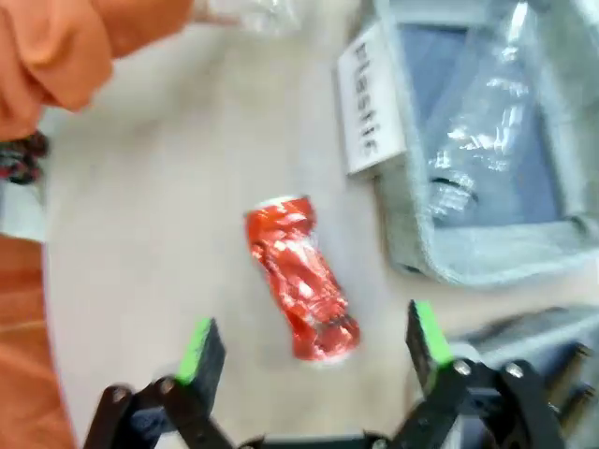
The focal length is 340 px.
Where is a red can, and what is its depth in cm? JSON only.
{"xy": [279, 226], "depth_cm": 22.5}
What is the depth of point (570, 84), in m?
0.246
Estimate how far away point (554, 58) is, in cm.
25.8
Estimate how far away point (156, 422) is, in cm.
8.8
